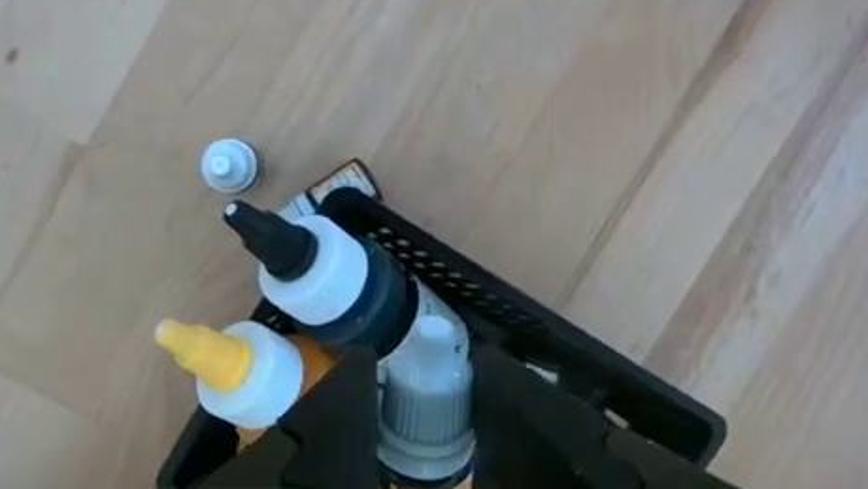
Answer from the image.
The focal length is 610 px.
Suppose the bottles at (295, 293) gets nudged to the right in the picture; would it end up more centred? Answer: Yes.
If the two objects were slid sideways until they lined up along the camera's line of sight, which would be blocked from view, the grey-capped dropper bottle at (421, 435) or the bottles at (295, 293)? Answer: The bottles.
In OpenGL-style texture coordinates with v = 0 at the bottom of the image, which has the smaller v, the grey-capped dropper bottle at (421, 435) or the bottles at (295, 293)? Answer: The grey-capped dropper bottle.
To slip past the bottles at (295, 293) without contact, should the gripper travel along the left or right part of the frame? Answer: Right.
